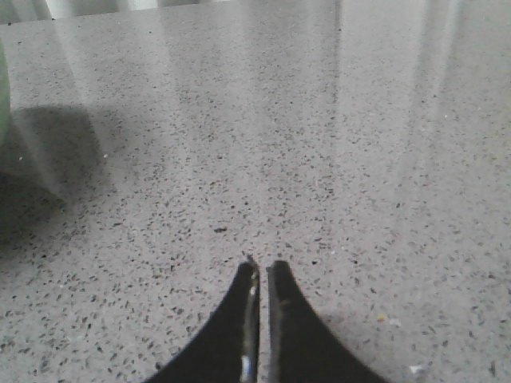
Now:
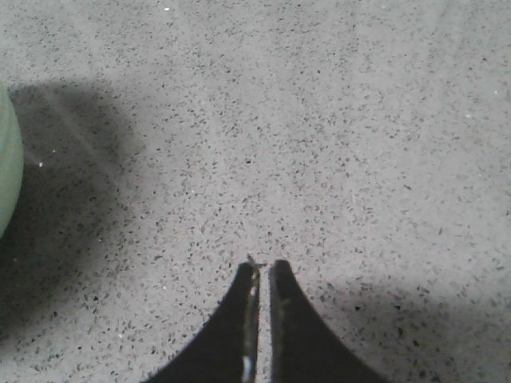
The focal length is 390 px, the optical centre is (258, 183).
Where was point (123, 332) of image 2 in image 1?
[66, 283]
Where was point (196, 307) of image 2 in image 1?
[148, 262]
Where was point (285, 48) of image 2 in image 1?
[263, 89]
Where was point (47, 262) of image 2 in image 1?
[3, 228]
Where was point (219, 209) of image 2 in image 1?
[187, 190]
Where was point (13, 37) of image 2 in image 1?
[24, 79]
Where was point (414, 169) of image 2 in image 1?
[374, 163]
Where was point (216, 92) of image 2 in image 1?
[198, 114]
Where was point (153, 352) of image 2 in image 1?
[95, 299]
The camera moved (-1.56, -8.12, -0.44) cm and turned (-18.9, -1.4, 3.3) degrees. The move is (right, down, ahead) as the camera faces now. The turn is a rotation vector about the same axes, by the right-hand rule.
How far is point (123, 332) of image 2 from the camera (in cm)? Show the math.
Same point in image 1: (66, 283)
Lens distortion: small
Without the rotation = (66, 283) rotated by (18.9, 1.4, -3.3) degrees = (86, 162)
Disparity in y = 162 - 332 = -170 px
Pixels from centre = 162 - 183 = -21 px
Depth = (focal length × move down - pixels from centre × move ahead) / disparity = (390 × (-8.12) - (-21) × (-0.44)) / (-170) = (-3166.8 - 9.24) / (-170) = -3176.04 / (-170) = 18.7 cm
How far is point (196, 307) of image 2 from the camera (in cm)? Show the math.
Same point in image 1: (148, 262)
Lens distortion: small
Without the rotation = (148, 262) rotated by (18.9, 1.4, -3.3) degrees = (161, 138)
Disparity in y = 138 - 307 = -169 px
Pixels from centre = 138 - 183 = -45 px
Depth = (focal length × move down - pixels from centre × move ahead) / disparity = (390 × (-8.12) - (-45) × (-0.44)) / (-169) = (-3166.8 - 19.8) / (-169) = -3186.6 / (-169) = 18.9 cm
